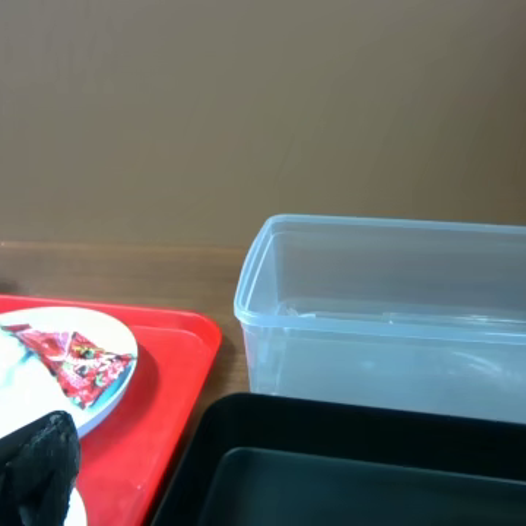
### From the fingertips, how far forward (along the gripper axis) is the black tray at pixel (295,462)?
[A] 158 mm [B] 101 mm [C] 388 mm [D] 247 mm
[A]

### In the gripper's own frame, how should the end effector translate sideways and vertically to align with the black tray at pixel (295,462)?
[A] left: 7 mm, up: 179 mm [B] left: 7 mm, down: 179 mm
[B]

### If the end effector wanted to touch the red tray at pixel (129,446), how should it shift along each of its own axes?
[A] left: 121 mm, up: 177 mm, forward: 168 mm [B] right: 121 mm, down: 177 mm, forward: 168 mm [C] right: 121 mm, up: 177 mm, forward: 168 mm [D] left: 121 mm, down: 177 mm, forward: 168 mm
[D]

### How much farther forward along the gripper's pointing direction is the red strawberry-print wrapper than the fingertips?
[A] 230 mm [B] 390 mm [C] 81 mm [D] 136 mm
[A]

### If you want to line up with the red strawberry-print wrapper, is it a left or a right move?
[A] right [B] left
[B]

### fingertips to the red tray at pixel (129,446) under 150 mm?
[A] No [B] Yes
[A]

